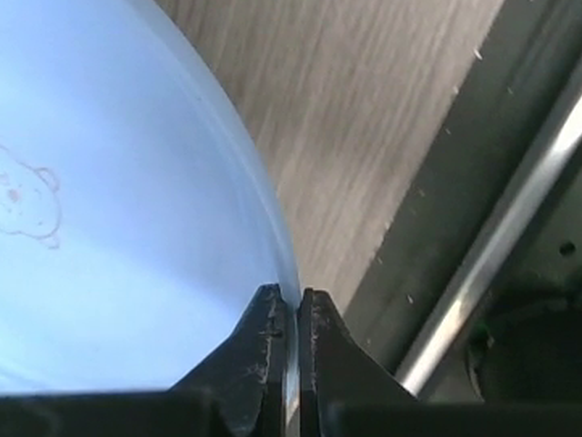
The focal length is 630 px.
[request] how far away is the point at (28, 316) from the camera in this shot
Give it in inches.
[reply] 8.7 in
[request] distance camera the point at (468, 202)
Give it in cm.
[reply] 26.8 cm
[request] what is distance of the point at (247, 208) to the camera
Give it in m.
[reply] 0.141 m
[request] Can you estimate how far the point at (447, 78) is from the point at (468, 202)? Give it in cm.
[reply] 6.2 cm
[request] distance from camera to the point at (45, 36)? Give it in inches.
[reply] 5.8 in
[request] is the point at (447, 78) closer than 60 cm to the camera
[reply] Yes
